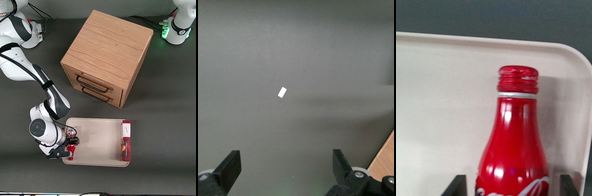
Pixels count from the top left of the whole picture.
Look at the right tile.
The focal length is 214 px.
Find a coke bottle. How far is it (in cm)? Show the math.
Position in the image: (513, 153)
Edge pixels: (483, 153), (544, 154)
Size in the image = sqrt((544 - 483)**2 + (154 - 153)**2) = 61 px
Physical size ~ 4.2 cm
Distance = focal length * physical size / size in the image = 214 * 4.2 / 61 = 14.7 cm
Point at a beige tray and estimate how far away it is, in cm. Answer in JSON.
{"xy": [410, 104], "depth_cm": 20.0}
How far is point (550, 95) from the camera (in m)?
0.175
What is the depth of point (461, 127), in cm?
19.1
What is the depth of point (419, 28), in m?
0.199
